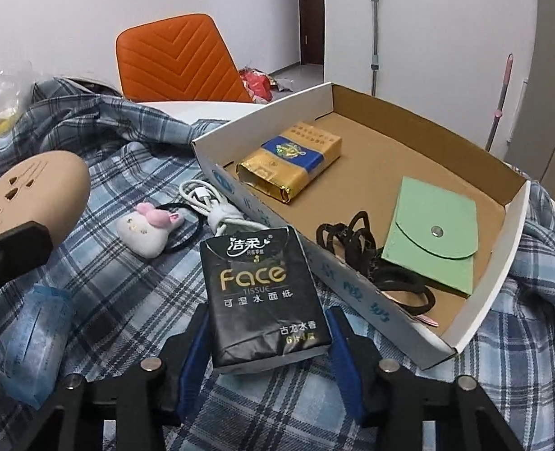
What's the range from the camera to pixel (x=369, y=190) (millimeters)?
222 mm

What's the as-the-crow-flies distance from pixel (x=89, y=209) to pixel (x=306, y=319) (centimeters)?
24.2 cm

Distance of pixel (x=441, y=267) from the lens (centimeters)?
15.9 cm

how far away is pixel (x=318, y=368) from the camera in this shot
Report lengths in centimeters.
13.2 cm

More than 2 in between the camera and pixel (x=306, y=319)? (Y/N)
Y

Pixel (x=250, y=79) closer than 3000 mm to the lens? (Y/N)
Y

